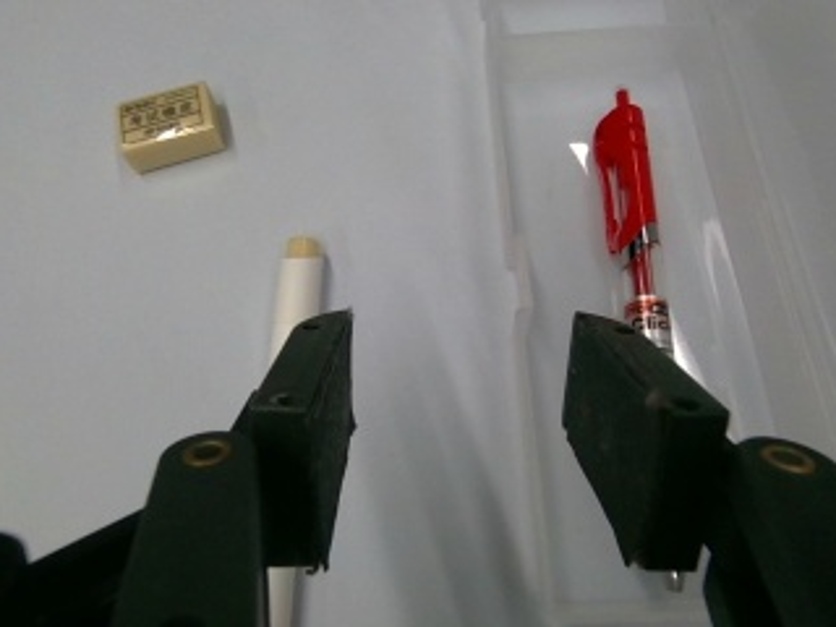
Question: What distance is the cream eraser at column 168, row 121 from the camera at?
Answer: 19.0 cm from the camera.

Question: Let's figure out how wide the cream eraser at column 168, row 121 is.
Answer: Something like 3.2 cm.

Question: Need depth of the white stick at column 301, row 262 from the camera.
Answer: 16.8 cm or so.

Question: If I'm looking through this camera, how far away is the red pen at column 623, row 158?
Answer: Looks like 17.4 cm.

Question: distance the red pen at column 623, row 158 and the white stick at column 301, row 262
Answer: Roughly 10.3 cm.

